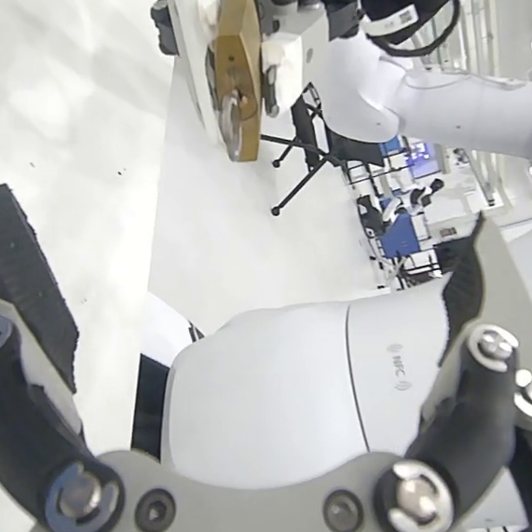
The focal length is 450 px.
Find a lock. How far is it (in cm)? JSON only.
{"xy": [235, 65], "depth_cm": 13.0}
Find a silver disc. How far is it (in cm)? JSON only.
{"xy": [232, 113], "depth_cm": 13.8}
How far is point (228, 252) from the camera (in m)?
2.15
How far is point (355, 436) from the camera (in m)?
0.35
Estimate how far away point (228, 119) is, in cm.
14.0
